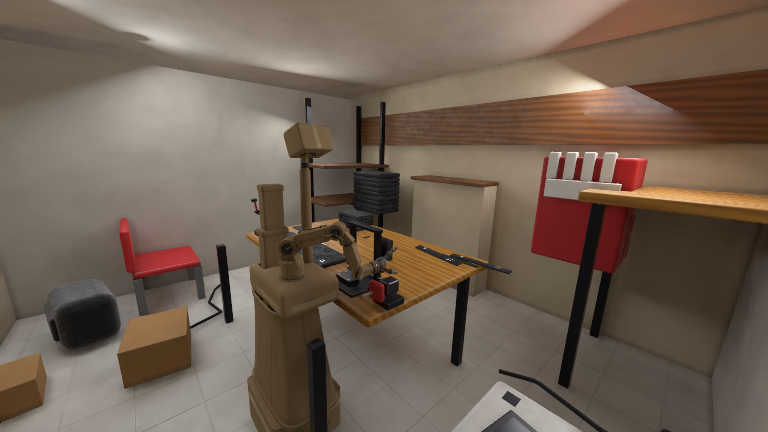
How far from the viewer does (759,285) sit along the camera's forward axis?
1429mm

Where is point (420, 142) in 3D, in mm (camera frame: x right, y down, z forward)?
(448, -901, 3435)

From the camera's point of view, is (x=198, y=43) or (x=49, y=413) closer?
(x=49, y=413)

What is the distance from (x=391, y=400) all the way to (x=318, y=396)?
28.06 inches

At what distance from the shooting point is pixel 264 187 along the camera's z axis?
4.329 feet

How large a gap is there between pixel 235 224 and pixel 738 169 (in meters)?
4.305

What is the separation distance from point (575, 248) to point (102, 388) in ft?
10.240

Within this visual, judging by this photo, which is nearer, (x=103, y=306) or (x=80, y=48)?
(x=103, y=306)

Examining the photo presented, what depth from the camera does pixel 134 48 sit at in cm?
249.0

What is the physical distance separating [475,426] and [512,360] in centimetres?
133.1

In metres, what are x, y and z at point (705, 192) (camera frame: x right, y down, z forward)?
(1.929, -0.141, 1.681)

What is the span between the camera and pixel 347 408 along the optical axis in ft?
5.314

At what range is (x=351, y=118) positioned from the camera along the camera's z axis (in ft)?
13.737

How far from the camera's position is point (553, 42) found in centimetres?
214.1

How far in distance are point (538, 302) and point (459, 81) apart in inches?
94.59

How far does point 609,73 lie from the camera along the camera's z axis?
6.887 ft

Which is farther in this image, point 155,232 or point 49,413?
point 155,232

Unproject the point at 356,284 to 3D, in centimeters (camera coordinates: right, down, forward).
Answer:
(-14.6, 36.3, 148.5)

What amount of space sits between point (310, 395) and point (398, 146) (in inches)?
125.37

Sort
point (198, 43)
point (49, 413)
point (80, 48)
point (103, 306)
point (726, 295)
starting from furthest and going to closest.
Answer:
1. point (80, 48)
2. point (198, 43)
3. point (103, 306)
4. point (726, 295)
5. point (49, 413)

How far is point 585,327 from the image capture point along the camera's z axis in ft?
7.982

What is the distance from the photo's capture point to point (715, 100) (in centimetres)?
170.0

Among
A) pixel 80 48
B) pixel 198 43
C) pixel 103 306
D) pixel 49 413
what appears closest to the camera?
pixel 49 413
